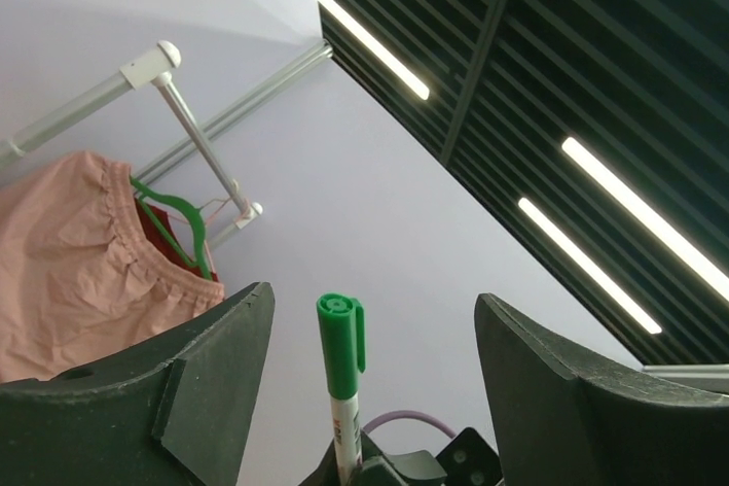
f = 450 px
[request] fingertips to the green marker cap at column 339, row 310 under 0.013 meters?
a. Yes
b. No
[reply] b. No
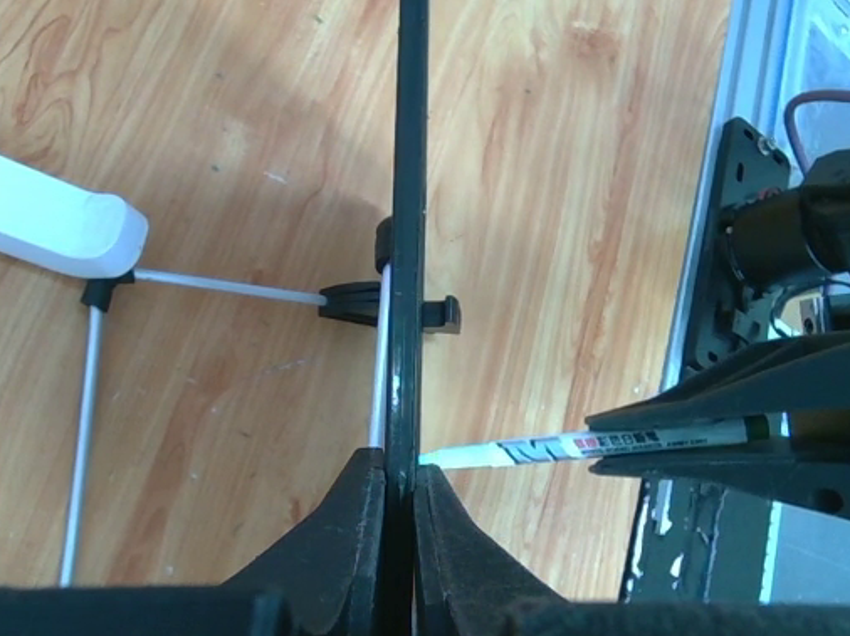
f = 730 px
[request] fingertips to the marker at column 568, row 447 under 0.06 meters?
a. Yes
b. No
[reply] b. No
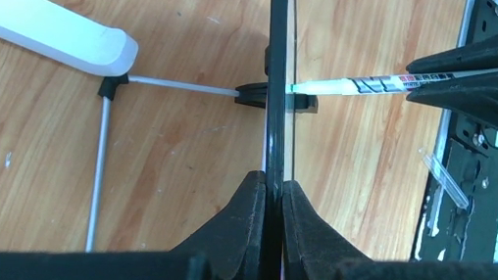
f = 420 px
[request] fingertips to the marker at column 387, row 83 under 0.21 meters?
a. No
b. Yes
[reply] b. Yes
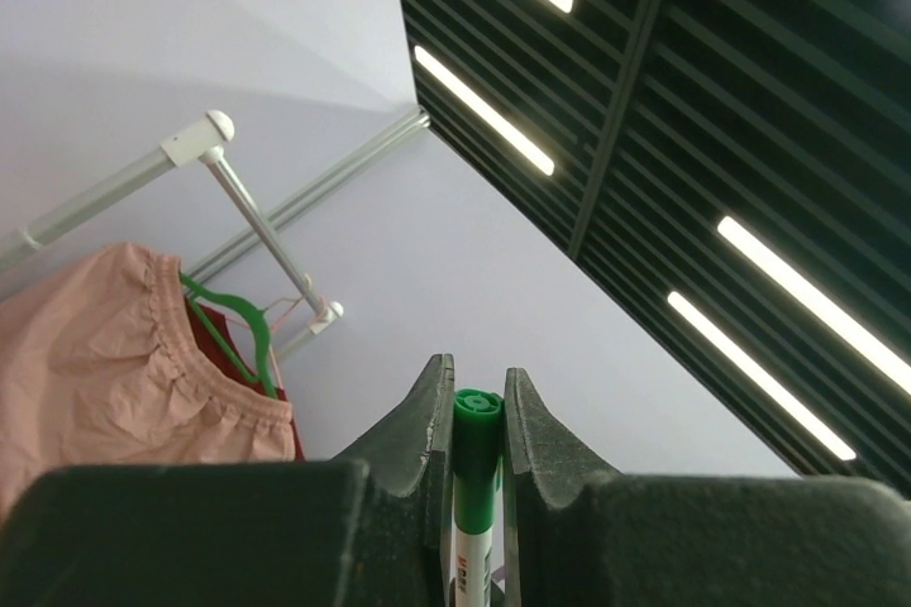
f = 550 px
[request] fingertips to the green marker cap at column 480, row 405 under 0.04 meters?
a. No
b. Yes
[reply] b. Yes
